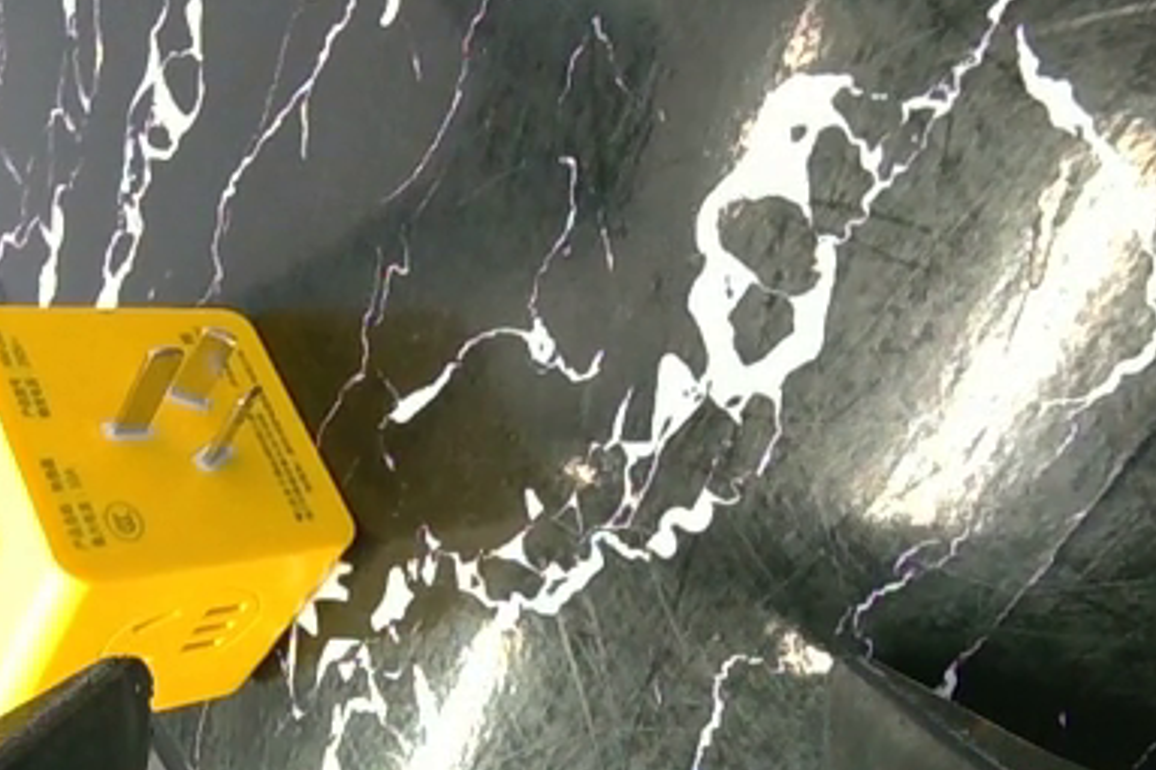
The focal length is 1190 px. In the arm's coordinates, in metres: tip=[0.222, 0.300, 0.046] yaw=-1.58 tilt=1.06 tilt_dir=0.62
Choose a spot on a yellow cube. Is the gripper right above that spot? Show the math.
Yellow cube: at (119, 490)
Spot straight below the gripper: (665, 647)
Error right in the picture: about -0.081 m
Error up in the picture: about 0.022 m
Picture right, in the arm's axes = (cos(yaw), sin(yaw)) = (cos(-1.58), sin(-1.58)) = (-0.009, -1.000)
Picture up, in the arm's axes = (-sin(yaw), cos(yaw)) = (1.000, -0.009)
Move = error right * picture right + error up * picture up = -0.081 * (-0.009, -1.000) + 0.022 * (1.000, -0.009) = (0.023, 0.081) m
Goal = tip + move = (0.222, 0.300) + (0.023, 0.081) = (0.245, 0.381) m
Length of the move = sqrt(0.023^2 + 0.081^2) = 0.084 m
Lined up (within 0.02 m)? 0.084 >= 0.02, so no
